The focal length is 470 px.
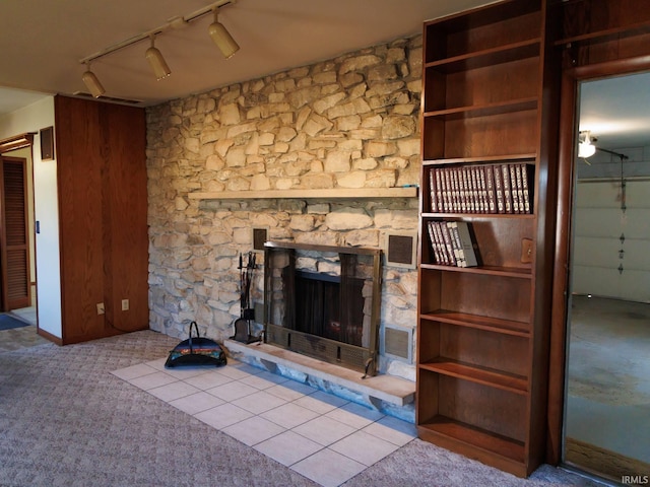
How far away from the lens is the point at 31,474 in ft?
7.59

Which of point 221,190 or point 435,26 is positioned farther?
point 221,190

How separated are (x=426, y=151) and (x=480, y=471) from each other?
1.69m

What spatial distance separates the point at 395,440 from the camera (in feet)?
8.82

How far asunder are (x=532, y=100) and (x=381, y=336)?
5.37 ft

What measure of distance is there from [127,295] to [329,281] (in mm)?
2584

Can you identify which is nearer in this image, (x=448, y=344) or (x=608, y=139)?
(x=448, y=344)

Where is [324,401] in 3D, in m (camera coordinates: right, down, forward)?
(0.00, 1.09, 3.24)

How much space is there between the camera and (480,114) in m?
2.57

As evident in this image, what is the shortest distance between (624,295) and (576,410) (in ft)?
12.1

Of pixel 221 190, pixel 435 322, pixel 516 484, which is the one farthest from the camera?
pixel 221 190

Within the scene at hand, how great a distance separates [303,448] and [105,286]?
3.03 meters

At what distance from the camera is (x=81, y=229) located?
14.7ft

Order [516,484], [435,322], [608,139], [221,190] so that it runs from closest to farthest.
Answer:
[516,484]
[435,322]
[221,190]
[608,139]

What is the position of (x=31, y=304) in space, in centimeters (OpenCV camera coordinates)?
(-389, 82, 623)

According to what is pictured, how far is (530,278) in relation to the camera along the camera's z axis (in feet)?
7.50

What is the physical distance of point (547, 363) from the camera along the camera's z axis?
2424 mm

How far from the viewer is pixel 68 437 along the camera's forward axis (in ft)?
8.82

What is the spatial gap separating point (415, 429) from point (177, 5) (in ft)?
8.80

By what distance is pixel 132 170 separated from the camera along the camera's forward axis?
4.84 metres

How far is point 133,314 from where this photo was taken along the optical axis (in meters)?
4.93

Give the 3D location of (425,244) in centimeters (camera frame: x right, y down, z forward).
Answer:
(56, 0, 263)

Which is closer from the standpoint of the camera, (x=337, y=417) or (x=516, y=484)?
(x=516, y=484)
